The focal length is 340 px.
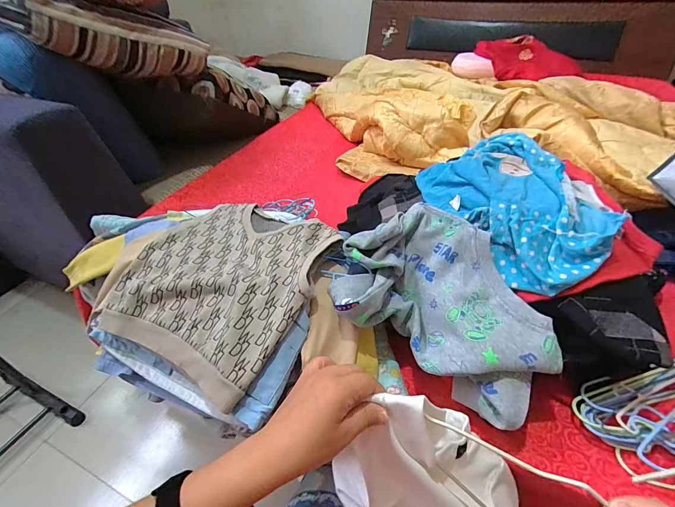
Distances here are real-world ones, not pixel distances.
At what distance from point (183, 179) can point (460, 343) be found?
1132 mm

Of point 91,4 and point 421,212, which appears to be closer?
point 421,212

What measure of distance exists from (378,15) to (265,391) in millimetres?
2402

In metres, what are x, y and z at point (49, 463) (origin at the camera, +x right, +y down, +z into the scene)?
(-0.782, 0.569, 0.909)

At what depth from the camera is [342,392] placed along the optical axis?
301 mm

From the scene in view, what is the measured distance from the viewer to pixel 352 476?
1.389ft

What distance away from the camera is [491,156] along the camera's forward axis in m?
0.570

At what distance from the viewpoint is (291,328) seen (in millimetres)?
446

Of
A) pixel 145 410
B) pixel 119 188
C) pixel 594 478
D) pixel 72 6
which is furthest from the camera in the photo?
pixel 119 188

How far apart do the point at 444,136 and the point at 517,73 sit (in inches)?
32.82

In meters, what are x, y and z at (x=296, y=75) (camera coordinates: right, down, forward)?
(-0.290, -1.270, 2.397)

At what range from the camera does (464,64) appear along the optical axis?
1.721m

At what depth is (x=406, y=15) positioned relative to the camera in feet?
6.808

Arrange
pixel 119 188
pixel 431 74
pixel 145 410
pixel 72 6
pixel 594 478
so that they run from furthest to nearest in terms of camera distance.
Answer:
pixel 431 74
pixel 119 188
pixel 145 410
pixel 72 6
pixel 594 478

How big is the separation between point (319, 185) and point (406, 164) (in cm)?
27.0

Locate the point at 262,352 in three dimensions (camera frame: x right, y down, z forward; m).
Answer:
(-0.096, 0.126, 0.429)

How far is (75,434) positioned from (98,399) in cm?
9.6

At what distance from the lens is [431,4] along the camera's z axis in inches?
78.86

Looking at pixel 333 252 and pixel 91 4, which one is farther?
pixel 91 4

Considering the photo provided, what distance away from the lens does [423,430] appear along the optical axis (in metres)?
0.314

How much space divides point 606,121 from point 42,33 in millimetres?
1716

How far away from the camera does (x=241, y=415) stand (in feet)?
1.371

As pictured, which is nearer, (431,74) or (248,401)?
(248,401)
